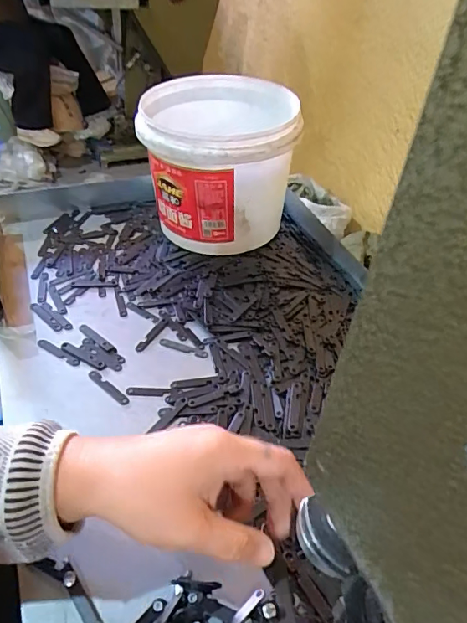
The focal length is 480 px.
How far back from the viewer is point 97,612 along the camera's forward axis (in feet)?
1.00

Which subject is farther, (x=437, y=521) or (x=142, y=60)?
(x=142, y=60)

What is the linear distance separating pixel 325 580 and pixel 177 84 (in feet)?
1.83

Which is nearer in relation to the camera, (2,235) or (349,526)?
(349,526)

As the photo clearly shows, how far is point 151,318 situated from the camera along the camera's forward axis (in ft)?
1.68

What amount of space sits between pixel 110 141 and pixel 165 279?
208.0 cm

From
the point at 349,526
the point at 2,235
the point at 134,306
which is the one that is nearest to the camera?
the point at 349,526

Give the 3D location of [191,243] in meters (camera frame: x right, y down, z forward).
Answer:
(-0.052, -0.084, 0.585)

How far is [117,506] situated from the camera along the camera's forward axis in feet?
0.85

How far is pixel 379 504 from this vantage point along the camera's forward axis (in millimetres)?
101

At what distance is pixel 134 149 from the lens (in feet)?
7.55

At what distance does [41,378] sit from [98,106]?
2.28 m

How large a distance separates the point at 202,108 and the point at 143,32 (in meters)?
1.69

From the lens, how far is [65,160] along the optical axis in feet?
7.63

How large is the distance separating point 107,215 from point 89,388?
293 millimetres

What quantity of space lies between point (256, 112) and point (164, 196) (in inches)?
6.82

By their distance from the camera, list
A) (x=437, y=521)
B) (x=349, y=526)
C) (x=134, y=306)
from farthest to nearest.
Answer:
(x=134, y=306), (x=349, y=526), (x=437, y=521)

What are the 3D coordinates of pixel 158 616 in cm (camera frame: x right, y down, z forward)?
(-4.8, 19.5, 30.5)

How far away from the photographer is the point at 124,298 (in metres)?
0.53

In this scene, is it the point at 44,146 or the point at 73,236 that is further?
the point at 44,146

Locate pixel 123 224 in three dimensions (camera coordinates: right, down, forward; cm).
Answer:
(-14.7, -11.5, 63.6)

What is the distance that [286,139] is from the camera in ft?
1.67

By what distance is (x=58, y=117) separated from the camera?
2.26 metres
